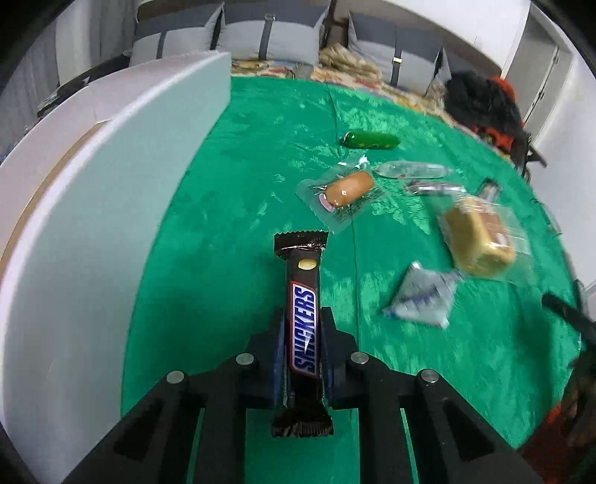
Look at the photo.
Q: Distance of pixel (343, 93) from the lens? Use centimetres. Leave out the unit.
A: 41.9
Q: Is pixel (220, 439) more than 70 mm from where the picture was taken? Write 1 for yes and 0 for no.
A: 0
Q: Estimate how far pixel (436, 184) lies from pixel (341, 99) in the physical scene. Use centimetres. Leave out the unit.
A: 28.4
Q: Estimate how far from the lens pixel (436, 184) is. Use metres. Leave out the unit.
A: 0.245
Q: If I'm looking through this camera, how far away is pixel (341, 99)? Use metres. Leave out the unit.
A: 0.388
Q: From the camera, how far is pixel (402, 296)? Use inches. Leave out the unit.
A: 6.1
